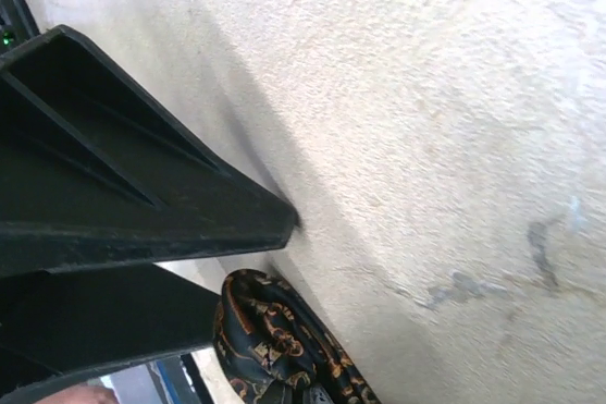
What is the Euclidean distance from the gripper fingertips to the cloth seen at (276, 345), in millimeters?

About 15 millimeters from the cloth seen at (276, 345).

